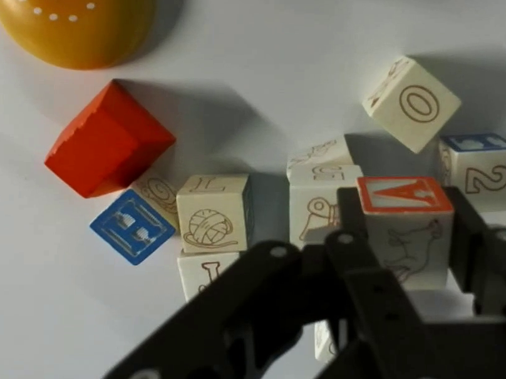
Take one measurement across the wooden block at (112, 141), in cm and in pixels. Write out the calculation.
Actual size ≈ 4.8 cm
Opposite edges: (70, 186), (144, 109)
Apparent size = √((144 − 70)² + (186 − 109)²) = 107 px
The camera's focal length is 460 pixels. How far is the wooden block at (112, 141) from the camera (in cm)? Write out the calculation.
Distance = focal length × actual size ÷ apparent size = 460 × 4.8 ÷ 107 = 20.6 cm
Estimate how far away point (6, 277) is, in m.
0.26
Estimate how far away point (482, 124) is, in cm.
23.5
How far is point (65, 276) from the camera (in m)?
0.26
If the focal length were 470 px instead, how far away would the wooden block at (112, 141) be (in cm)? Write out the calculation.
Distance = focal length × actual size ÷ apparent size = 470 × 4.8 ÷ 107 = 21.1 cm
